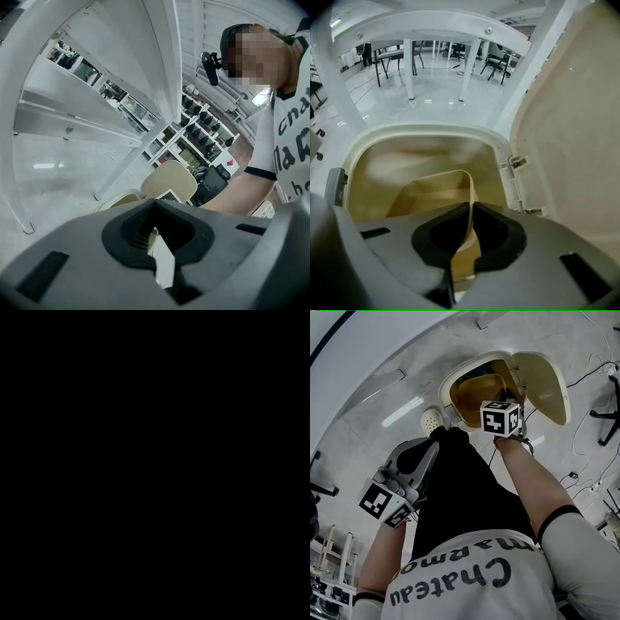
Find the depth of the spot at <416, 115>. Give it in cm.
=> 68.2
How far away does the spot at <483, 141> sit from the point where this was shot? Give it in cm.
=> 13.9
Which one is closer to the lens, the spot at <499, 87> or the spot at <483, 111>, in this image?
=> spot at <483, 111>
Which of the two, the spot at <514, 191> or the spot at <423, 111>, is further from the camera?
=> spot at <423, 111>
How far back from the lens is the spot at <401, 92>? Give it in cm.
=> 82.3
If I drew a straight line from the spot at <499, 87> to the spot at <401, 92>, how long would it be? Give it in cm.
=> 165.0
